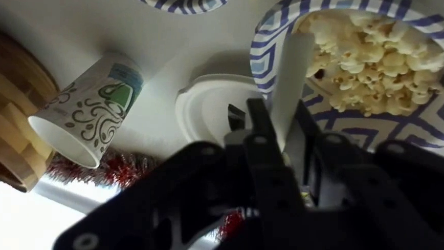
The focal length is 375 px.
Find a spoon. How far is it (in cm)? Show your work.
Position in the image: (292, 78)
Endpoints: (275, 85), (302, 94)
Apparent size = sqrt((302 - 275)^2 + (94 - 85)^2) = 28 px
Physical size ≈ 1.1 cm
Depth = focal length * physical size / apparent size = 375 * 1.1 / 28 = 14.7 cm
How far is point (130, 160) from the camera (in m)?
0.679
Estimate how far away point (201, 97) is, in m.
0.428
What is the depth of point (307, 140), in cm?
13.7
